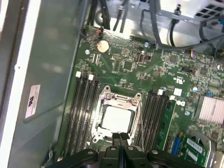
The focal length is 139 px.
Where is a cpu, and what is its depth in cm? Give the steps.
Position in the image: (117, 119)
Endpoints: (103, 117), (129, 123)
Size in the image = √((129 - 103)² + (123 - 117)²) = 27 px
True size ≈ 4.5 cm
Depth = focal length · true size / size in the image = 139 · 4.5 / 27 = 23.2 cm
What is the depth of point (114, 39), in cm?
23.7
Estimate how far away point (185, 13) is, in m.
0.155
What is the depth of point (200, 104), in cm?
23.9
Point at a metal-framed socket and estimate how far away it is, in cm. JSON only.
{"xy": [105, 95], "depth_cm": 23.7}
